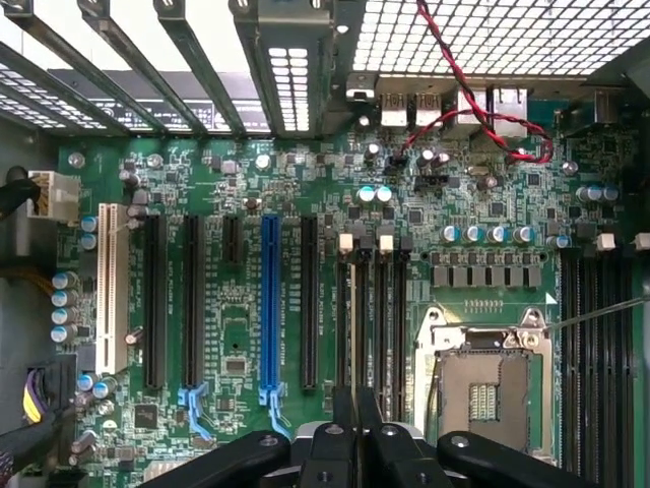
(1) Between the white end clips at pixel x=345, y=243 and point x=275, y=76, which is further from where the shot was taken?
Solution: white end clips at pixel x=345, y=243
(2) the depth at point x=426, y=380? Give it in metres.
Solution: 0.217
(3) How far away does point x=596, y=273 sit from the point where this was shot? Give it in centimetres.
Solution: 22.0
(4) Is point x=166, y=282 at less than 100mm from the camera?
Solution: no
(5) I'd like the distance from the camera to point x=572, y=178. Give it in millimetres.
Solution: 223
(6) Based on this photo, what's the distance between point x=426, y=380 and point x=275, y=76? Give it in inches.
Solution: 6.6
